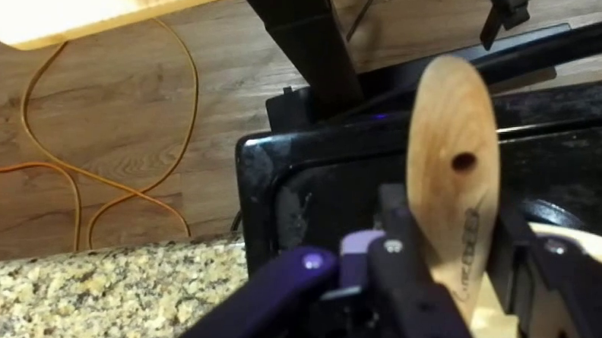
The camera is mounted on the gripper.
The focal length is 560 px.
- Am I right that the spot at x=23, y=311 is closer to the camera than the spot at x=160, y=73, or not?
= yes
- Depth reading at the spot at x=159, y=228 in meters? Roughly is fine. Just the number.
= 1.3
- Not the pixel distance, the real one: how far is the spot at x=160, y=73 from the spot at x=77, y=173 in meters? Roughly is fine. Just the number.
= 0.3
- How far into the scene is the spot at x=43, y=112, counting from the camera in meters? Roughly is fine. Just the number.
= 1.4
